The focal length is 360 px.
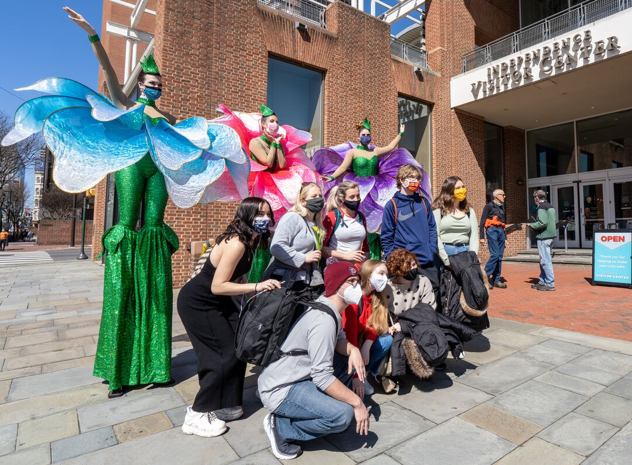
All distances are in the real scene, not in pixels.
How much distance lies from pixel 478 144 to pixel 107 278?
1396 cm

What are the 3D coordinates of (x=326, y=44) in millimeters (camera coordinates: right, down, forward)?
(280, -5136, 9977)

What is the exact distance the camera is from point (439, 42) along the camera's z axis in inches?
514

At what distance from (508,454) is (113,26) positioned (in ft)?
60.6

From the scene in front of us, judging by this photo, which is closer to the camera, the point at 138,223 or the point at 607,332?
the point at 138,223

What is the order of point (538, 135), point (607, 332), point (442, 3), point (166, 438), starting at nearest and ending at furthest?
point (166, 438) < point (607, 332) < point (442, 3) < point (538, 135)

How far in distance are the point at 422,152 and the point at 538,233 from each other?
604cm

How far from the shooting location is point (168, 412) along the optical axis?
255 centimetres

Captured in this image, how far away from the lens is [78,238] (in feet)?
117

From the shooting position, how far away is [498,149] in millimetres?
15086

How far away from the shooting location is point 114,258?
9.21ft

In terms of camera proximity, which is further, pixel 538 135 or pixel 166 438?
pixel 538 135

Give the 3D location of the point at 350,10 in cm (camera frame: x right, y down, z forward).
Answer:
(100, -636, 1046)

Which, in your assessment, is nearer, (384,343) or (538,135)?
(384,343)

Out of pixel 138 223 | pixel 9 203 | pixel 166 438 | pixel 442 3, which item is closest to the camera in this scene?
pixel 166 438

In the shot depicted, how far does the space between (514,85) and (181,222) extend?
10.5 meters

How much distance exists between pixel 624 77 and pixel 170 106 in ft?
40.4

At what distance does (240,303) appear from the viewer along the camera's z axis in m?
2.61

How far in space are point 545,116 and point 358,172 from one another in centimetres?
1291

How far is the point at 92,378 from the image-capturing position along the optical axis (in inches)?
125

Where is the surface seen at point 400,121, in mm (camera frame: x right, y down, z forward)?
(2913, -3810, 12570)

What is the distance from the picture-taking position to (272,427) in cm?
208

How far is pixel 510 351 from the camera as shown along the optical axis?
384 cm
